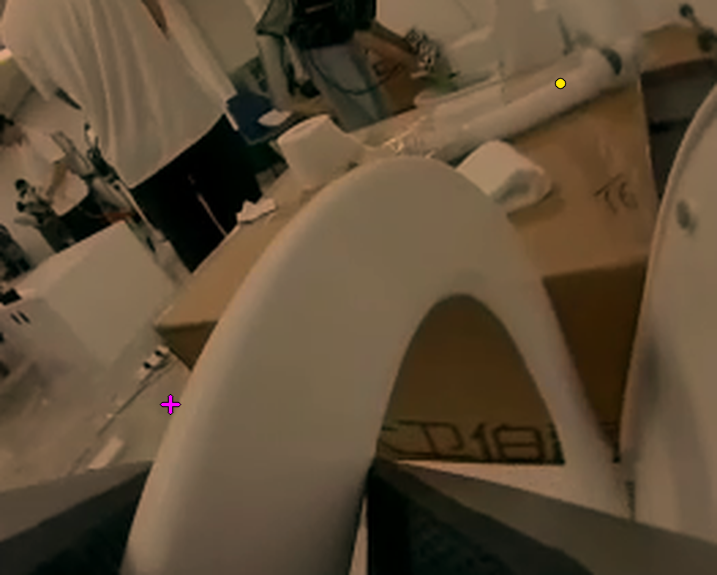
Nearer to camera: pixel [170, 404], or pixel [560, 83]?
pixel [560, 83]
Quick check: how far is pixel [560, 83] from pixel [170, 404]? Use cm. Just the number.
163.1
